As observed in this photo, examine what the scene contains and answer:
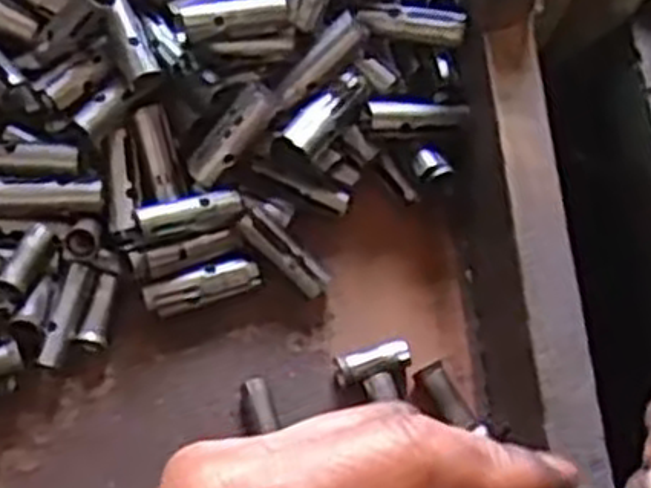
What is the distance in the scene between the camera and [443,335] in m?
0.369

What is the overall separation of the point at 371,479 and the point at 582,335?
0.414 ft

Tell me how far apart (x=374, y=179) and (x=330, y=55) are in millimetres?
49

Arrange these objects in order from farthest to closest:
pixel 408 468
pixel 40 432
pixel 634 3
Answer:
pixel 634 3 > pixel 40 432 > pixel 408 468

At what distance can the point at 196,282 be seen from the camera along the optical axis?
0.355 meters

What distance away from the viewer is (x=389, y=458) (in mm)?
213

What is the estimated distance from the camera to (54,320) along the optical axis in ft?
1.143

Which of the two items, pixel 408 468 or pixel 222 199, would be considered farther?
pixel 222 199

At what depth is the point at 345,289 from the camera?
14.62 inches

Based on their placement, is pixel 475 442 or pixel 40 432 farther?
pixel 40 432

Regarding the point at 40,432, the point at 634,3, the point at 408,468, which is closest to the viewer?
the point at 408,468

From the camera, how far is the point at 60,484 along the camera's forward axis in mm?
340

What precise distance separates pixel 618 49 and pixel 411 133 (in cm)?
9.3

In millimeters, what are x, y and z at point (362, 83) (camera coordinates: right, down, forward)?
(12, -55, 364)

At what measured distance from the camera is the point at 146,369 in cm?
35.6

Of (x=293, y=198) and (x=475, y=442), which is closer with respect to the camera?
(x=475, y=442)

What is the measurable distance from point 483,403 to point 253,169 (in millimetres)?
113

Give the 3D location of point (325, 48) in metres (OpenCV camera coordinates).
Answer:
(0.000, -0.066, 0.357)

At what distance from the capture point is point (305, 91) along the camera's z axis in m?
0.360

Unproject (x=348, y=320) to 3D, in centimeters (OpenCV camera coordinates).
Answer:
(0.8, 2.7, 36.9)

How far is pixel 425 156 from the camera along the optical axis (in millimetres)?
366

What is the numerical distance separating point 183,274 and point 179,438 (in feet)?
0.178

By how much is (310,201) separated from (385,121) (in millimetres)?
39
